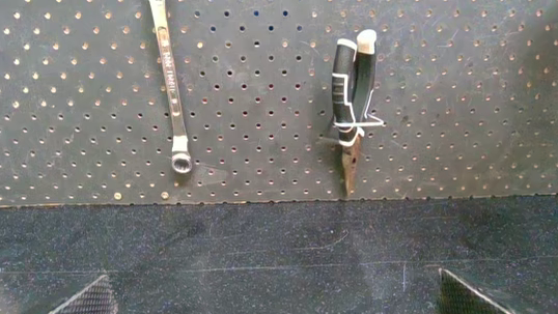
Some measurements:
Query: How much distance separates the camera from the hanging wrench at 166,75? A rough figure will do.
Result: Maybe 308mm.
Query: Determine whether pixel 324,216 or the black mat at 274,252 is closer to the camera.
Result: Looks like the black mat at 274,252.
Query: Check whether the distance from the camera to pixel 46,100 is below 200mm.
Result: No.
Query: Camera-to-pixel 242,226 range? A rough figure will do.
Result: Somewhere near 343mm.
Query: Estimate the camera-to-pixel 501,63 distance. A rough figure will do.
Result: Roughly 333mm from the viewpoint.
